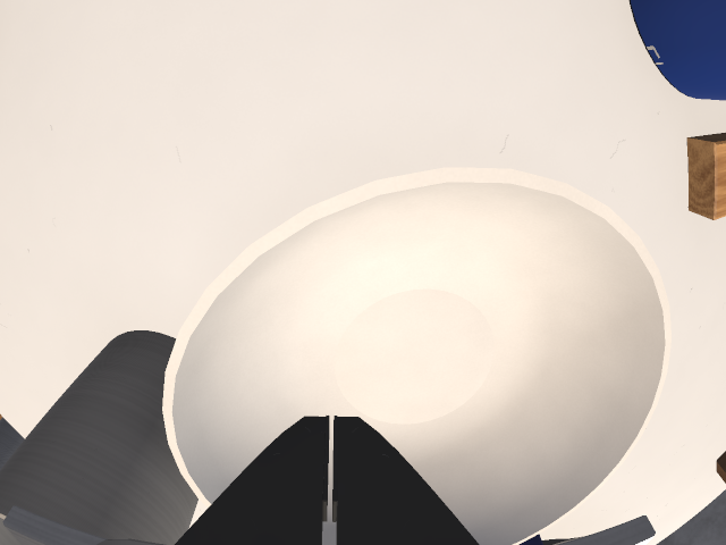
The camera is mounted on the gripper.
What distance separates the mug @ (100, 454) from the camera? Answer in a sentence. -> From the viewpoint of this photo, the mug @ (100, 454) is 8.3 cm away.
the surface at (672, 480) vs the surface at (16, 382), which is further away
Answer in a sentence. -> As for the surface at (672, 480) and the surface at (16, 382), the farther away is the surface at (672, 480).
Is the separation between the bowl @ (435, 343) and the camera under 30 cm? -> yep
